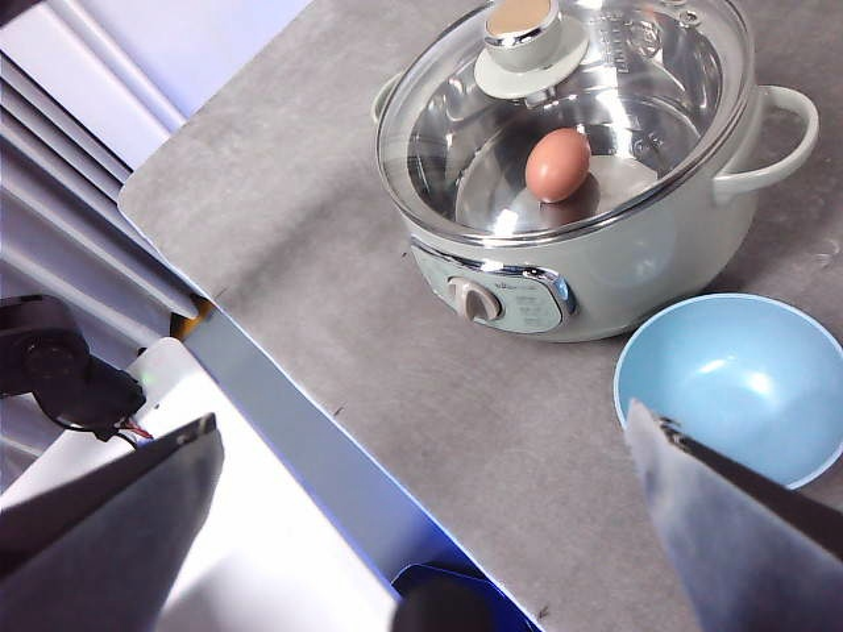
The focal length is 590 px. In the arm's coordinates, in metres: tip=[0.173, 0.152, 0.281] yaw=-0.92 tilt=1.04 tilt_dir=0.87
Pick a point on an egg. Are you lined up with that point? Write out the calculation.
Egg: at (557, 163)
Where the gripper would land if lowered vertically: (587, 624)
Error right in the image ≈ 0.031 m (as if seen from straight overhead; perspective puts the point's pixel left of the landing spot)
Error up in the image ≈ 0.275 m
Image right, in the arm's axes = (cos(yaw), sin(yaw)) = (cos(-0.92), sin(-0.92)) = (0.606, -0.796)
Image up, in the arm's axes = (-sin(yaw), cos(yaw)) = (0.796, 0.606)
Move = error right · image right + error up · image up = 0.031 · (0.606, -0.796) + 0.275 · (0.796, 0.606) = (0.238, 0.142) m
Goal = tip + move = (0.173, 0.152) + (0.238, 0.142) = (0.411, 0.294) m
Length of the move = √(0.238² + 0.142²) = 0.277 m
Lined up (within 0.02 m)? 0.277 ≥ 0.02, so no
